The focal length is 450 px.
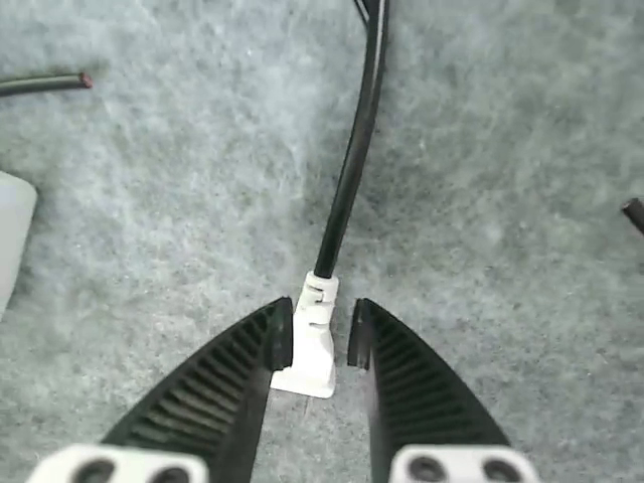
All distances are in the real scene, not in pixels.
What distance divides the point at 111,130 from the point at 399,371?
98 millimetres

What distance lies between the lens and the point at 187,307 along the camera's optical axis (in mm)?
143

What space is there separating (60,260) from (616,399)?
0.608 feet

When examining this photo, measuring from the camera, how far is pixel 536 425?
0.518 feet

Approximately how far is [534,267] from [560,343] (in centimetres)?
3.0

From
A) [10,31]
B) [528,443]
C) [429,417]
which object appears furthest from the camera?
[528,443]

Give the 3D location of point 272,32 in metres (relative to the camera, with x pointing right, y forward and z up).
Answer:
(-0.015, 0.114, 0.053)

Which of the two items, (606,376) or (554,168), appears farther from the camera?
(606,376)

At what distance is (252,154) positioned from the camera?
0.411 feet

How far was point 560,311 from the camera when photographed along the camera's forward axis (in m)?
0.14

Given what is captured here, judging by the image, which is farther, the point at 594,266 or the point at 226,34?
the point at 594,266

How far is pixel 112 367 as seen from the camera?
15.2 centimetres

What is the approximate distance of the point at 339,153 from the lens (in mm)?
125

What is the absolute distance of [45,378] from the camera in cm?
15.4

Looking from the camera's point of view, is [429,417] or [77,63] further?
[77,63]

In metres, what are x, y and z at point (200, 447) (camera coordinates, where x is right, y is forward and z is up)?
(-0.023, 0.079, -0.035)

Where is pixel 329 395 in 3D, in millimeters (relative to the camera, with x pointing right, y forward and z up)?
(-1, 150, -51)

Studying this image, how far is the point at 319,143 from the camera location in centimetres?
12.4

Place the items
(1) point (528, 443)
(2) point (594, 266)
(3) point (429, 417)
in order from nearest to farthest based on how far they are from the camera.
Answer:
(3) point (429, 417)
(2) point (594, 266)
(1) point (528, 443)

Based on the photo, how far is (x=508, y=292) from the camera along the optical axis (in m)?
0.14

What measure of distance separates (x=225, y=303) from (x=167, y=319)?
0.065 feet

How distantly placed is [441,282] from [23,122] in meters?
0.13

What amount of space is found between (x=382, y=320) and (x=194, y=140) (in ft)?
0.23
